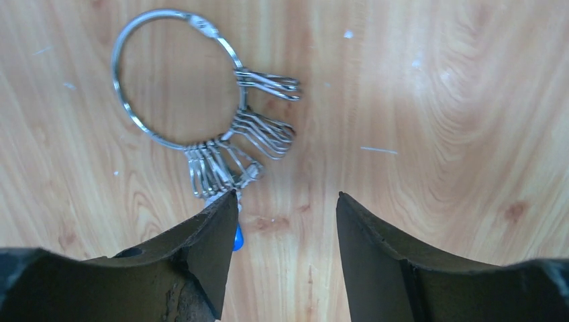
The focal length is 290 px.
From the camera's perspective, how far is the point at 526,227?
19.9 cm

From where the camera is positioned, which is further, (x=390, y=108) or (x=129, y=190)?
(x=129, y=190)

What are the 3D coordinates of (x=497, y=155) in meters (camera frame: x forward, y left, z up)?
(0.176, -0.127, 0.005)

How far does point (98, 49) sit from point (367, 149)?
0.17 meters

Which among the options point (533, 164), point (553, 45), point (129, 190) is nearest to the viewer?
point (553, 45)

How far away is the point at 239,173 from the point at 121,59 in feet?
0.33

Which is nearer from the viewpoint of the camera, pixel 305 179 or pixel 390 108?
pixel 390 108

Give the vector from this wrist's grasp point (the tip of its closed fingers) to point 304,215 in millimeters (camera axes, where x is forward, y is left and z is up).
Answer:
(63, -12, -21)

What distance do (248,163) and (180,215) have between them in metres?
0.07

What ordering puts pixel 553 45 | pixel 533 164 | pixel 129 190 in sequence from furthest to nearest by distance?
pixel 129 190 > pixel 533 164 > pixel 553 45

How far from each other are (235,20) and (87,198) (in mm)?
181

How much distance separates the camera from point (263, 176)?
0.655 feet

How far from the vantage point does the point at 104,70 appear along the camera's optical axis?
0.575ft

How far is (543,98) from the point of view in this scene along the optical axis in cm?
15.8

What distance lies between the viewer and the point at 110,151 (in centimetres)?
20.3

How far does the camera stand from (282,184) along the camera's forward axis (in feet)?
0.66

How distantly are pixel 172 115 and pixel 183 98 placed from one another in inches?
0.56

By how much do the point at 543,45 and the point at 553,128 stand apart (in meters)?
0.05

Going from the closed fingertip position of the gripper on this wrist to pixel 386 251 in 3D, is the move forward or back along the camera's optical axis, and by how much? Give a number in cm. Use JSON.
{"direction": "back", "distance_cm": 6.9}

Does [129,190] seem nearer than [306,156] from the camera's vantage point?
No

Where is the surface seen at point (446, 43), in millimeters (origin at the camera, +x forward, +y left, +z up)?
(150, -82, 63)

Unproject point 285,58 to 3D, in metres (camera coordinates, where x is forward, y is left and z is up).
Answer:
(0.162, 0.002, 0.059)

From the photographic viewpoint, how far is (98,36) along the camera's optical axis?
0.17 metres

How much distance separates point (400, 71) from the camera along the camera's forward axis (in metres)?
0.16

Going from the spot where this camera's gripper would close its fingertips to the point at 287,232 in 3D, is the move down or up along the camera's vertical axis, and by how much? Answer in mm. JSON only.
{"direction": "down", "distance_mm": 35}

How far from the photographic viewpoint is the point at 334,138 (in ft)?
0.60

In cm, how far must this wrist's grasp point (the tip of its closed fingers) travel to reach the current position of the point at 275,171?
5.0
